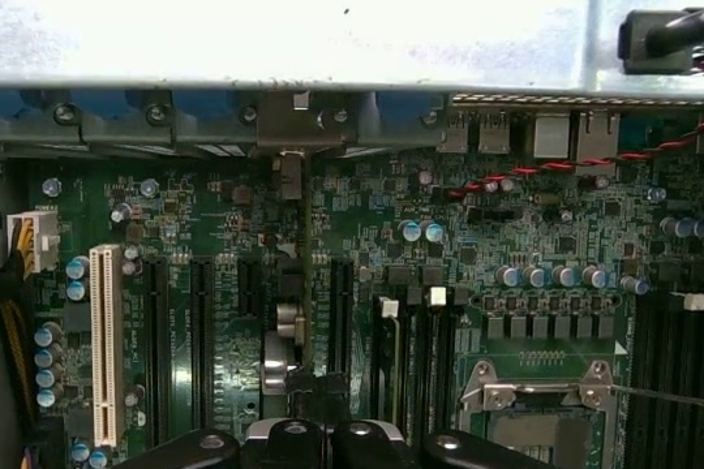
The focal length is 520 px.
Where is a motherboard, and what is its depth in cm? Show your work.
Location: (475, 312)
Edge pixels: (36, 312), (634, 320)
Size in the image = sqrt((634 - 36)^2 + (320 - 312)^2) = 598 px
Actual size ≈ 27.3 cm
Depth = focal length * actual size / size in the image = 520 * 27.3 / 598 = 23.7 cm
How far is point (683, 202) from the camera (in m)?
0.235
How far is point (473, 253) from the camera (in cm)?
23.1
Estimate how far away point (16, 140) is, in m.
0.114
